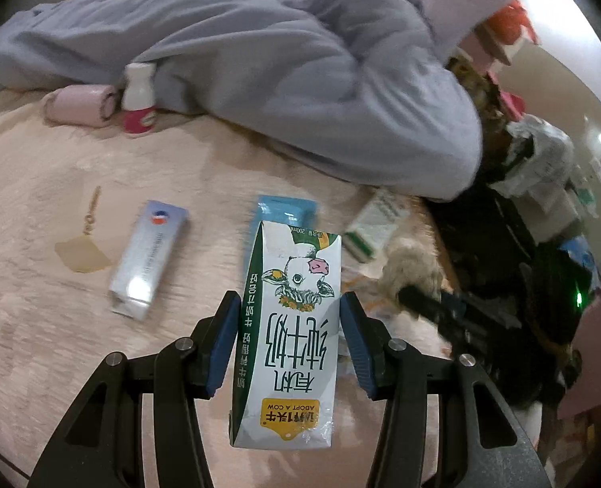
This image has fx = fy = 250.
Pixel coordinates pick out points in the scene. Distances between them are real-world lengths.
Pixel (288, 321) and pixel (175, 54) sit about 32.6 centimeters from each other.
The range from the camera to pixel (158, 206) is 22.8 centimeters.
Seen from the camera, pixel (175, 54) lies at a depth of 21.0 centimeters.
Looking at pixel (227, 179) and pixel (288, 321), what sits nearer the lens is pixel (288, 321).
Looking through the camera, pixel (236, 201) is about 29.0 centimeters away.
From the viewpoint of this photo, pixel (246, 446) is 8.5 centimeters away.
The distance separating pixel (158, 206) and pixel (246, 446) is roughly 23.5 centimeters.
